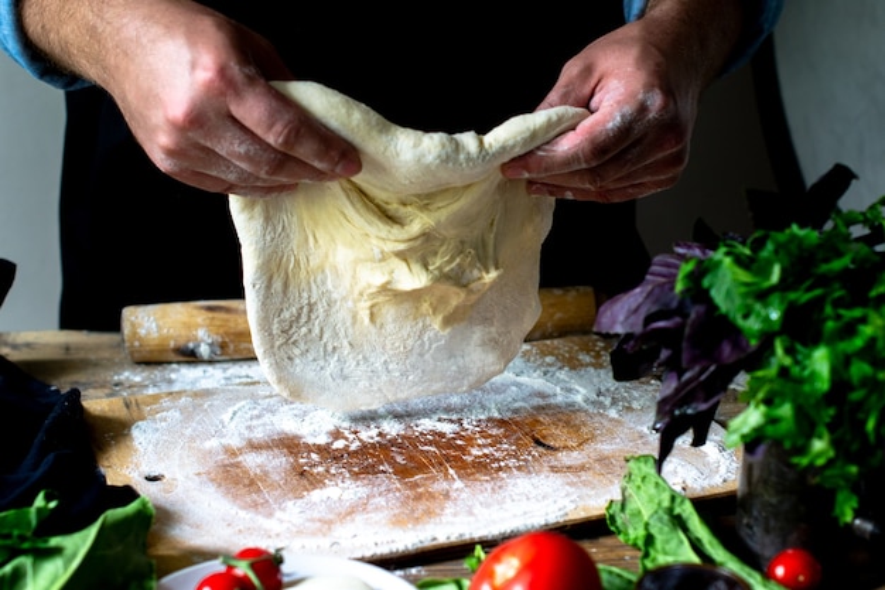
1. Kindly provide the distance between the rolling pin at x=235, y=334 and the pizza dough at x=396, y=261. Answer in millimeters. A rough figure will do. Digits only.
175
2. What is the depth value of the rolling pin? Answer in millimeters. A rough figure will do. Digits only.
945
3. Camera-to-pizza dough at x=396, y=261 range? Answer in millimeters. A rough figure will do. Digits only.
813
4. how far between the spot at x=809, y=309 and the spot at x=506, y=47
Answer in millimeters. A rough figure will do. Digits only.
368
